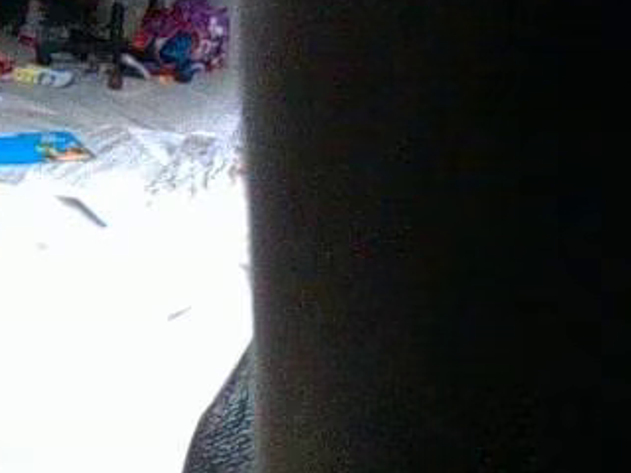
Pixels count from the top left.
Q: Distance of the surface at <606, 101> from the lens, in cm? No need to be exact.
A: Roughly 7 centimetres.
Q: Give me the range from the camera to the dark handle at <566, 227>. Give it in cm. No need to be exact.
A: It's roughly 7 centimetres from the lens.
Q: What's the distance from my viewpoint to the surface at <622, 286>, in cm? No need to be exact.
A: The camera is 7 centimetres from the surface at <622, 286>.
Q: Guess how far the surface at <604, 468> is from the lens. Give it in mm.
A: Its depth is about 72 millimetres.
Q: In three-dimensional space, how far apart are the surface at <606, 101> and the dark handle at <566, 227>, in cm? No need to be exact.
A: 1 centimetre
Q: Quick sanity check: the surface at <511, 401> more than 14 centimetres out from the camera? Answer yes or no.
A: No
